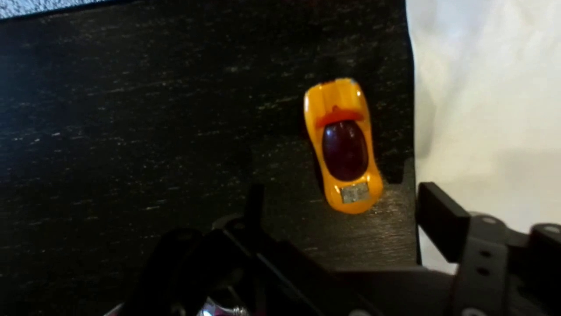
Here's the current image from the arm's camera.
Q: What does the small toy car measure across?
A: Approximately 28 mm
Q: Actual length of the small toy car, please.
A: Approximately 70 mm
